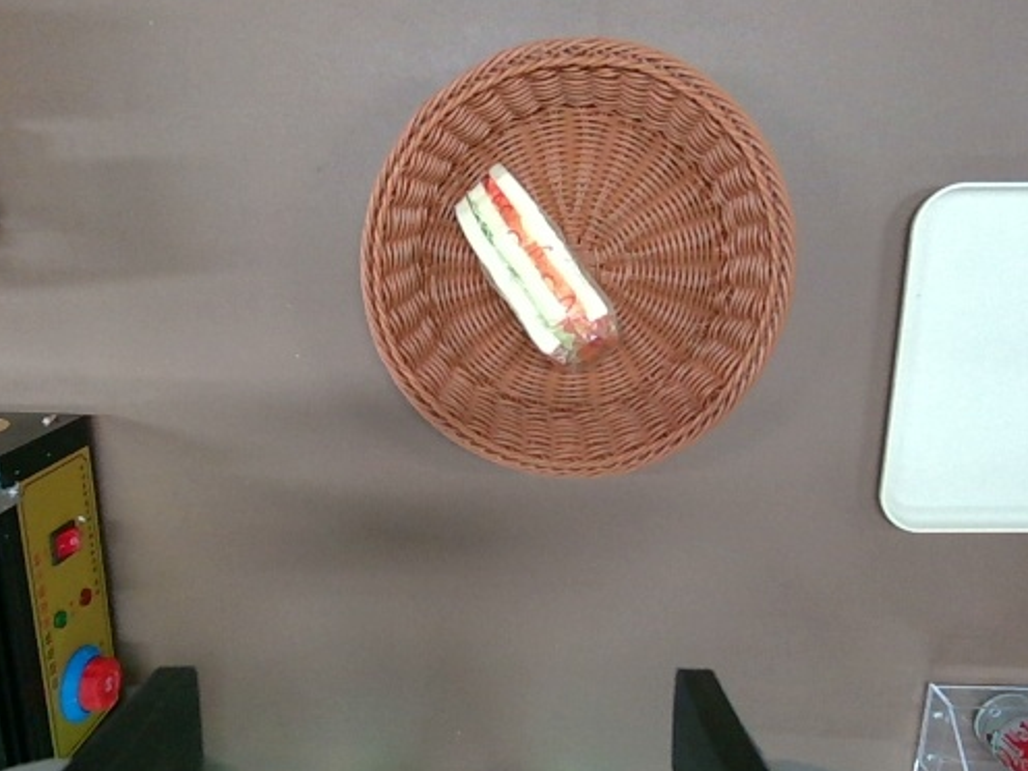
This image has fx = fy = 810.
[request] narrower than 20 inches, the basket at column 705, row 359?
[A] Yes
[B] No
[reply] A
